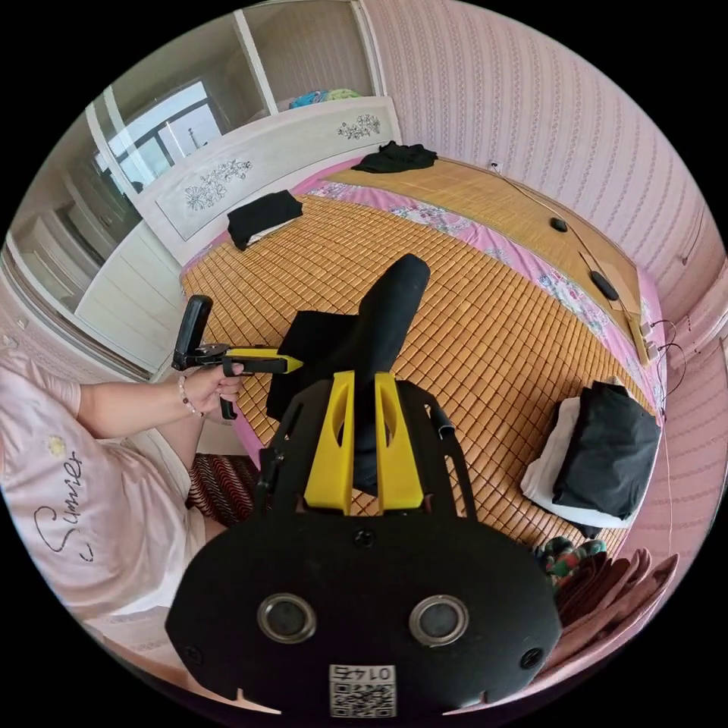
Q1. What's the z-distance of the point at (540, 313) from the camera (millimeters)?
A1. 486 millimeters.

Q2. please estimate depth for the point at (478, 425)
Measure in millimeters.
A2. 407 millimeters.

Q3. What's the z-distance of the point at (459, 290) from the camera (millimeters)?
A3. 548 millimeters.

